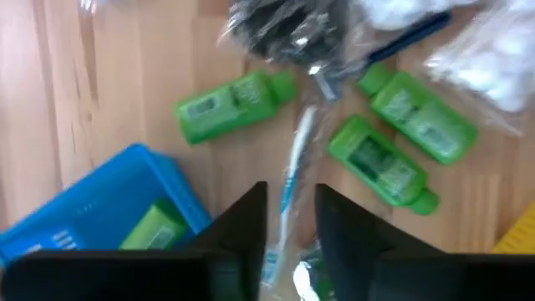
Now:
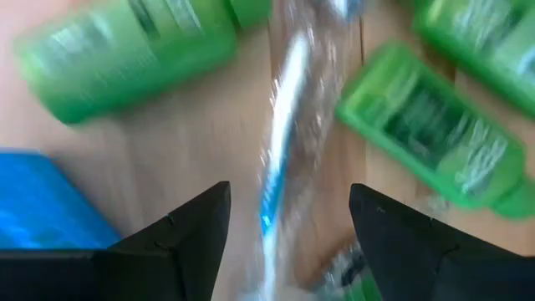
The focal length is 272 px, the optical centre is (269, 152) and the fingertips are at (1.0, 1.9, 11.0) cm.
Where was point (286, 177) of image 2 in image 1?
[296, 181]
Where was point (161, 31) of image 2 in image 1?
[242, 105]
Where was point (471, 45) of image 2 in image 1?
[396, 120]
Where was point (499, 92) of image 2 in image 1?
[418, 145]
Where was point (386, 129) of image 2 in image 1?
[348, 159]
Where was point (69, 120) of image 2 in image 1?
[192, 142]
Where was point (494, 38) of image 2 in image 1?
[407, 118]
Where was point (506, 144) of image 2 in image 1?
[413, 171]
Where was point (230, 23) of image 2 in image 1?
[271, 101]
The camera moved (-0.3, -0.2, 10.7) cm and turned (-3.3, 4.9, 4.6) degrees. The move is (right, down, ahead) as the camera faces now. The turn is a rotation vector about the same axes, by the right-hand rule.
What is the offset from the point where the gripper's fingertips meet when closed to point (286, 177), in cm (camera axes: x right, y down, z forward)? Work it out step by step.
Same point in image 1: (296, 181)
Lens distortion: small
Corrected for the turn = (296, 181) rotated by (3.3, -4.9, -4.6) degrees = (274, 164)
Shift in y = 164 − 177 = -13 px
Pixels from centre = 164 − 152 = 12 px
Depth = (focal length × move down − pixels from centre × move ahead) / shift = (272 × (-0.2) − 12 × 10.7) / (-13) = (-54.4 − 128.4) / (-13) = -182.8 / (-13) = 14.1 cm
Right of the camera = (x − centre x) × depth / focal length = (286 − 269) × 14.1 / 272 = 0.9 cm
Down from the camera = (y − centre y) × depth / focal length = (177 − 152) × 14.1 / 272 = 1.3 cm
From the fingertips = (right, down, depth) − fingertips = (0.9, 1.3, 14.1) − (1.0, 1.9, 11.0) = (-0.1, -0.6, 3.1) cm
Would closing now pinch that exact spot? no
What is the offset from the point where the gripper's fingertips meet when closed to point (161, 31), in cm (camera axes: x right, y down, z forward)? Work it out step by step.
Same point in image 1: (242, 105)
Lens distortion: small
Corrected for the turn = (242, 105) rotated by (3.3, -4.9, -4.6) degrees = (213, 91)
Shift in y = 91 − 31 = 60 px
Pixels from centre = 91 − 152 = -61 px
Depth = (focal length × move down − pixels from centre × move ahead) / shift = (272 × (-0.2) − (-61) × 10.7) / 60 = (-54.4 − (-652.7)) / 60 = 598.3 / 60 = 10.0 cm
Right of the camera = (x − centre x) × depth / focal length = (161 − 269) × 10.0 / 272 = -4.0 cm
Down from the camera = (y − centre y) × depth / focal length = (31 − 152) × 10.0 / 272 = -4.4 cm
From the fingertips = (right, down, depth) − fingertips = (-4.0, -4.4, 10.0) − (1.0, 1.9, 11.0) = (-5.0, -6.3, -1.0) cm
Would closing now pinch that exact spot? no
